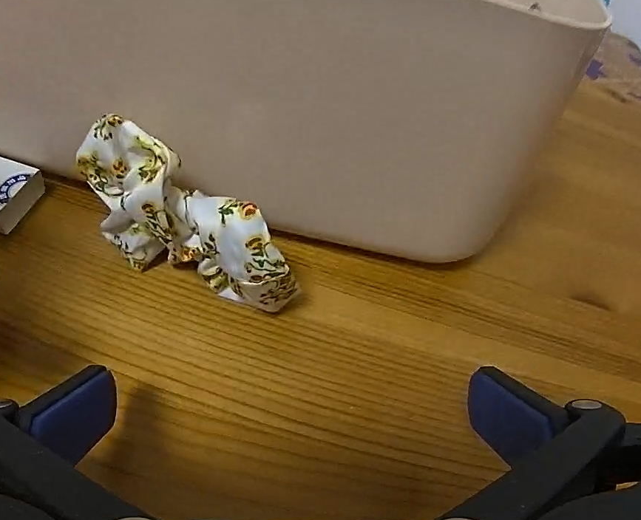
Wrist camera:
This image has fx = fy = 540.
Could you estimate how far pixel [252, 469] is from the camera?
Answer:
approx. 15.8 centimetres
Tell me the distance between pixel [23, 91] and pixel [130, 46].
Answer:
approx. 5.8 centimetres
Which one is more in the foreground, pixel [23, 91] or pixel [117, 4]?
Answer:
pixel [117, 4]
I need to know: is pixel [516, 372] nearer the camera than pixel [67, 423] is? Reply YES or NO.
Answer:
NO
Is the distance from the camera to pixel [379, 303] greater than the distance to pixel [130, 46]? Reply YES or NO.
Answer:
YES
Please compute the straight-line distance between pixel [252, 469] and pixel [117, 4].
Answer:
approx. 14.7 centimetres
